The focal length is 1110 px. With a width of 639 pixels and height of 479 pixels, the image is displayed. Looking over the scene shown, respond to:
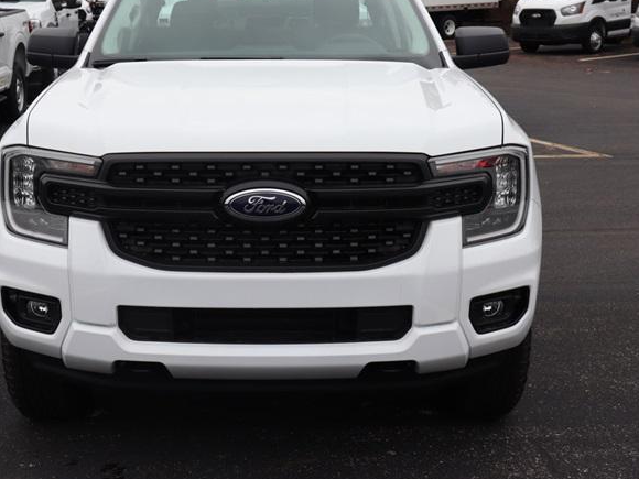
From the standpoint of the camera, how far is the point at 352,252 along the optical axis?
3.61 metres

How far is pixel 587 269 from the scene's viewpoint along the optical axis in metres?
6.86

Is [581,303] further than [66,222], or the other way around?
[581,303]

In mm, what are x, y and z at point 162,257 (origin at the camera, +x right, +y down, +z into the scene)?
(-509, 57, 3578)

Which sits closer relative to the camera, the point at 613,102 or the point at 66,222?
the point at 66,222

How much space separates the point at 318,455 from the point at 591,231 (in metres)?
4.36

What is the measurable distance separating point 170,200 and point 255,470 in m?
1.06

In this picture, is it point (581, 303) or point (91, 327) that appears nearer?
point (91, 327)

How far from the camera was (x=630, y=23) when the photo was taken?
26933 mm

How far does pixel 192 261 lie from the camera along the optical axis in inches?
141

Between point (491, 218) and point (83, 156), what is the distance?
1376mm

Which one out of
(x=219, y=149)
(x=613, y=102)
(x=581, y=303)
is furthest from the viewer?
(x=613, y=102)

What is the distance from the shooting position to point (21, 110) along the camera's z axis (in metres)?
13.2

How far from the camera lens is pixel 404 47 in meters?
5.09

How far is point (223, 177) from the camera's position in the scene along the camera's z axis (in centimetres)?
353

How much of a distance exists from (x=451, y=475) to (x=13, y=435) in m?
1.65

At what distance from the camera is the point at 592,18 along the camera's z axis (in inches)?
1022

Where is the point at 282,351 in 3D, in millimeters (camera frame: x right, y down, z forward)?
(-118, 357, 3534)

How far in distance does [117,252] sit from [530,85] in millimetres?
16691

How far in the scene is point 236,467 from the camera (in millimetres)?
3979

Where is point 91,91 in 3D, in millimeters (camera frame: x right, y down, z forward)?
(-879, -570, 4228)

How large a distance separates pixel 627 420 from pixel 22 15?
427 inches

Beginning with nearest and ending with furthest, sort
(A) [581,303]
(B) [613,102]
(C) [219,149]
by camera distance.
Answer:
(C) [219,149] < (A) [581,303] < (B) [613,102]
